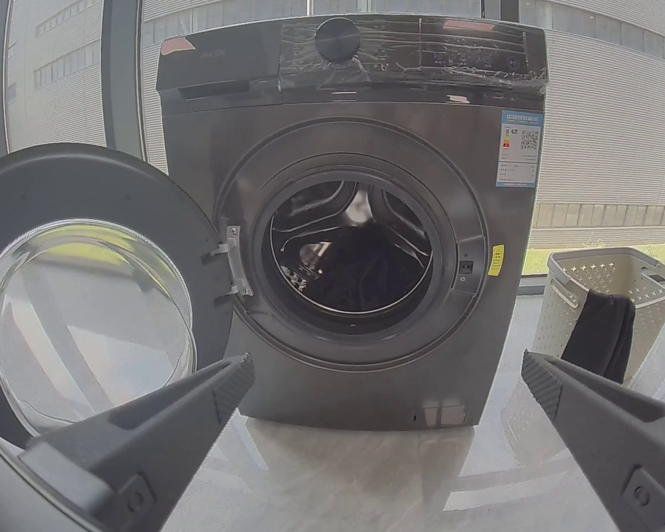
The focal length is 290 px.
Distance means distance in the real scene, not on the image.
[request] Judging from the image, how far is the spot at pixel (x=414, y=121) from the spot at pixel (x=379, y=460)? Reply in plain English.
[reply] Somewhere around 0.691 metres.
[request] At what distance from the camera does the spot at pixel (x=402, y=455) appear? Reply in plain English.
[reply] 0.610 metres from the camera.
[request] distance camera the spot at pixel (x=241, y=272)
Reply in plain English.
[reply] Roughly 0.507 metres from the viewpoint.
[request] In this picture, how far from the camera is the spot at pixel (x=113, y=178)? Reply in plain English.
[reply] That's 0.303 metres.
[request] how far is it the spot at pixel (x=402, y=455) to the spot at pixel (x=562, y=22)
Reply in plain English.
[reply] 1.436 metres or so.
